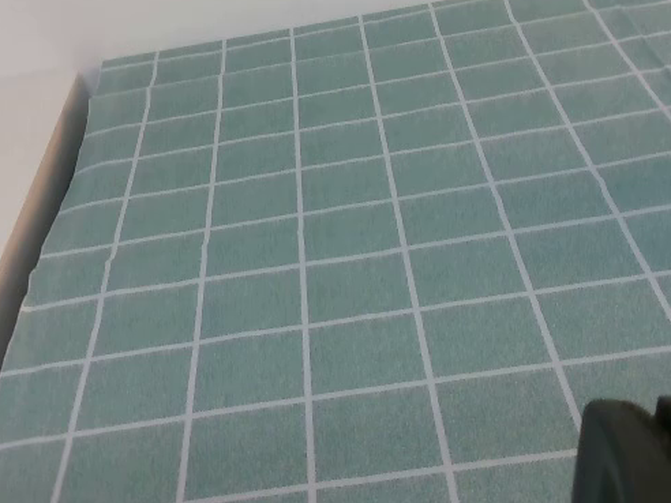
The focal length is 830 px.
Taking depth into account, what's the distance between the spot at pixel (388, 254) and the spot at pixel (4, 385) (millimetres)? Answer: About 172 millimetres.
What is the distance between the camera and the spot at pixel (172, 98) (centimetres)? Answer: About 51.9 centimetres.
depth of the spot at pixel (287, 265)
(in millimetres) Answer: About 378 millimetres.
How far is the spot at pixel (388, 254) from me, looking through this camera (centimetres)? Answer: About 37.4 centimetres.
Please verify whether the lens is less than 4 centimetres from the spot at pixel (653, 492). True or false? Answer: False.
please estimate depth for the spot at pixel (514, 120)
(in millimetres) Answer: About 444 millimetres.
